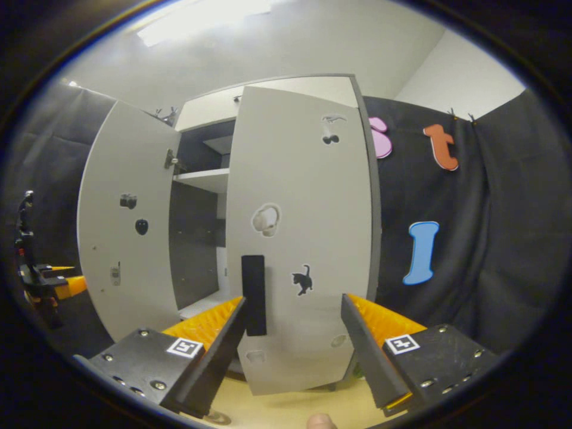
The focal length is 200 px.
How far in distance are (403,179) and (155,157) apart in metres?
0.807

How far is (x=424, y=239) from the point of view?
602 millimetres

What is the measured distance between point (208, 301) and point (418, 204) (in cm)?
84.9

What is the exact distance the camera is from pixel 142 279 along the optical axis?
12.31 inches

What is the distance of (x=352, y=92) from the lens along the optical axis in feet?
1.154

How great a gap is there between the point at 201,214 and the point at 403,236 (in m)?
0.726

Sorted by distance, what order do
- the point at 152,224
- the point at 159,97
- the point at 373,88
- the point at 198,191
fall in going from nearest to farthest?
the point at 152,224 → the point at 198,191 → the point at 159,97 → the point at 373,88

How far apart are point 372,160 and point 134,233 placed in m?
0.516

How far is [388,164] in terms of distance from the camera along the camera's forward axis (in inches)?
24.84

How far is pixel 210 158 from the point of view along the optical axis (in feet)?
2.019

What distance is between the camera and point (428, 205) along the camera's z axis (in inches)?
23.53

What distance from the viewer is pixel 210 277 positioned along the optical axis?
0.589 m

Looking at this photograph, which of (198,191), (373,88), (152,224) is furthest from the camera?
(373,88)

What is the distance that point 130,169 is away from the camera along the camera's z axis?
0.298 metres

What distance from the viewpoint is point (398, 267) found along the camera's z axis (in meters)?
0.620

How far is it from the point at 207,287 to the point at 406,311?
81.9 cm

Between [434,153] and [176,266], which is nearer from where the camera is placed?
[176,266]

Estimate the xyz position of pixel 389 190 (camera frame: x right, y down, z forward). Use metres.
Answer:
(0.384, -0.101, 0.630)

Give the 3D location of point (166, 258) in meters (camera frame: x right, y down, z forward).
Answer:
(-0.302, 0.123, 0.401)

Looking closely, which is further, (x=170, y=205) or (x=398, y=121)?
(x=398, y=121)

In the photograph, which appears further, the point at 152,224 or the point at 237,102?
the point at 237,102

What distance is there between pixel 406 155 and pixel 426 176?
0.128m

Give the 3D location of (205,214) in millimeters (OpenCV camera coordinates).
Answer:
(-268, 0, 598)
